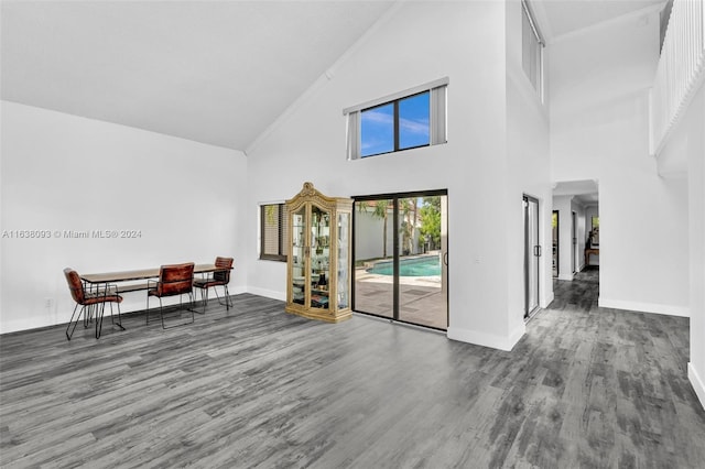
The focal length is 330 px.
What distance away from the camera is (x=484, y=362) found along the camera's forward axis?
3.48 m

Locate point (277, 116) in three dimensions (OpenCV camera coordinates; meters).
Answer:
(-1.46, -2.30, 6.45)

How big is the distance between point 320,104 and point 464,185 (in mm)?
3152

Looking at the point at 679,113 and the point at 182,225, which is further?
the point at 182,225

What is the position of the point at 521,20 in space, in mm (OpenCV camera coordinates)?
(2336, -2960, 4590)

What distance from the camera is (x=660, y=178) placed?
18.2ft

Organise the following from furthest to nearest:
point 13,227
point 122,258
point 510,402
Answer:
1. point 122,258
2. point 13,227
3. point 510,402

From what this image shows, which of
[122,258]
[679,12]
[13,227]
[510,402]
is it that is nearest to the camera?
[510,402]

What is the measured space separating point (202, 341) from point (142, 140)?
380 centimetres

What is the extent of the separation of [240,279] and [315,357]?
4105 millimetres

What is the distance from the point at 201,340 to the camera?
4230 mm

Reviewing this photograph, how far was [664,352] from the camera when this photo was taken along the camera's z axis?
376cm

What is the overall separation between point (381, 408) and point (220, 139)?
5.90 meters

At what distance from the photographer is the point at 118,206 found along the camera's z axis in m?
5.51

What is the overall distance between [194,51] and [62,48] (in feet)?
4.77

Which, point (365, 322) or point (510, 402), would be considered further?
point (365, 322)

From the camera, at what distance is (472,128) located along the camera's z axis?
13.4 feet

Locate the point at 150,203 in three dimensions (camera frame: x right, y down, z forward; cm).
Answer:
(-358, -56, 588)

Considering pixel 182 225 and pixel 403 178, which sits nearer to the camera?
pixel 403 178

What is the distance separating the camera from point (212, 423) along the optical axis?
2.42 m

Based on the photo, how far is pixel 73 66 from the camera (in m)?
4.23

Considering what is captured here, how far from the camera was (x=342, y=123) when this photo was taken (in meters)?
5.59

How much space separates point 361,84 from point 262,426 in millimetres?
4892
